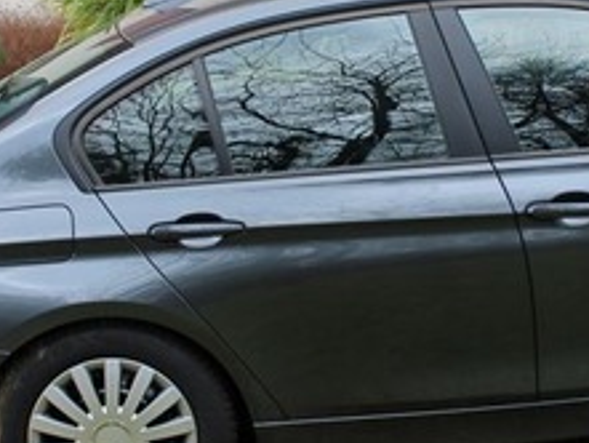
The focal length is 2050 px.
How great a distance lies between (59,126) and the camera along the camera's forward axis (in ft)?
19.2

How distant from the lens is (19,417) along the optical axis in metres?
5.69

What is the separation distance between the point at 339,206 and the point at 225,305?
0.42 meters

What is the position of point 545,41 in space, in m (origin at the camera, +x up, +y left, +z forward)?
(0.53, -0.73, 5.96)

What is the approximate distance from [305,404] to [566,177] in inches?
38.5

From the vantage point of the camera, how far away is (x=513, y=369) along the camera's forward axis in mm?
5815

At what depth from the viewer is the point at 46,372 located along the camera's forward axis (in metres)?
5.69

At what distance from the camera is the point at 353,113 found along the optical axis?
19.3 ft

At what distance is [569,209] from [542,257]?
0.16m

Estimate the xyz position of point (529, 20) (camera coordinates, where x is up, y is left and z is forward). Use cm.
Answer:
(59, -69, 597)

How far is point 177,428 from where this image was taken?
18.7 ft

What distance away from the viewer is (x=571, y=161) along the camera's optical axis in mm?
5836

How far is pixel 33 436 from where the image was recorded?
18.7 feet

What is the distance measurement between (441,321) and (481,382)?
22cm

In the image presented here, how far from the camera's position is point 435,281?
573 cm

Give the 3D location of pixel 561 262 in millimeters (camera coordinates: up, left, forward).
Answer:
(-117, -752, 5749)

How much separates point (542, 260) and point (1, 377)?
5.04ft
